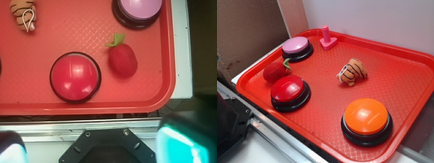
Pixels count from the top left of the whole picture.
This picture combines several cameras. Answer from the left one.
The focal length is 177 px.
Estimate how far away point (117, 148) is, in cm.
25.0
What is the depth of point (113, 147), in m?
0.252
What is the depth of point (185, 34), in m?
0.319
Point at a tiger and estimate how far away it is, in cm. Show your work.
Pixel: (24, 9)
Edges: (11, 12), (35, 11)
Span in pixels = sqrt((35 - 11)**2 + (12 - 11)**2) = 24 px
Real span ~ 3.8 cm
Distance = focal length * real span / span in pixels = 177 * 3.8 / 24 = 28.0 cm
